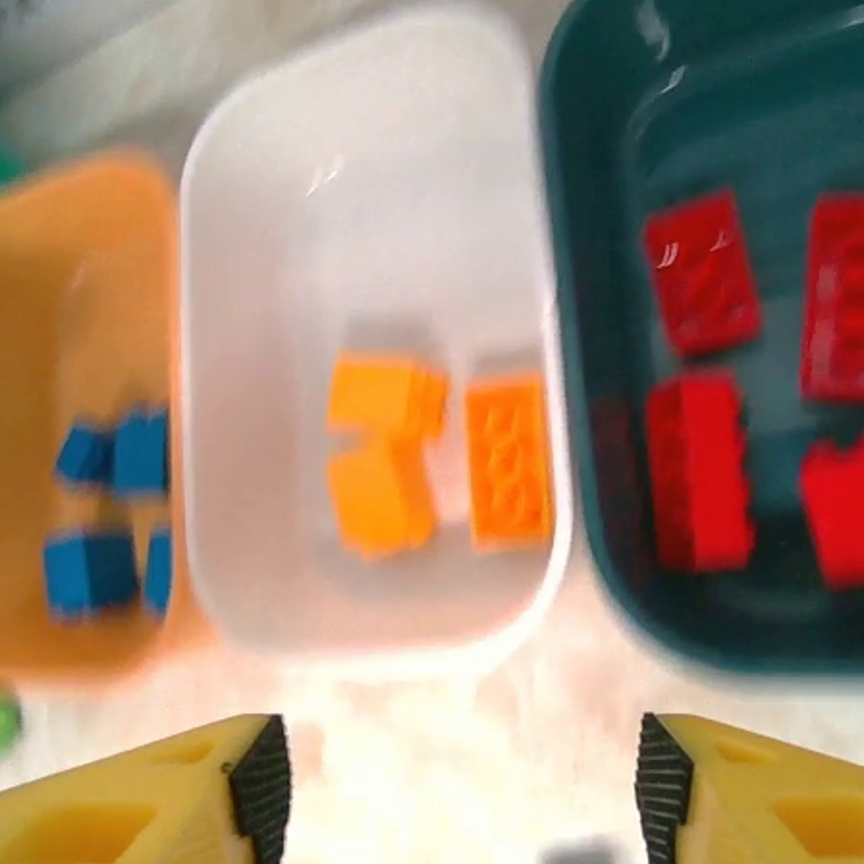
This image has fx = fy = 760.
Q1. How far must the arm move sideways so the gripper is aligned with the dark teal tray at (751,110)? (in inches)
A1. right by 4.4 inches

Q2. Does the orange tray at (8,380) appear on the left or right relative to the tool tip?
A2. left

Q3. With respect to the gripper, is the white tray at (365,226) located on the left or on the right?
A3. left

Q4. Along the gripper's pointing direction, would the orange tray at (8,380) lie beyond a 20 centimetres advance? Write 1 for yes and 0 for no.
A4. 1

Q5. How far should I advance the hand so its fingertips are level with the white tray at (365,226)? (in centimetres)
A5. approx. 30.7 centimetres

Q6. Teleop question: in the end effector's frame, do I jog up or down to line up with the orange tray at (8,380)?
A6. down

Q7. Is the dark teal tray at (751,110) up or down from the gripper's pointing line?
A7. up

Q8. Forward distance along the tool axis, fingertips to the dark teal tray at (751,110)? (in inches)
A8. approx. 10.0 inches

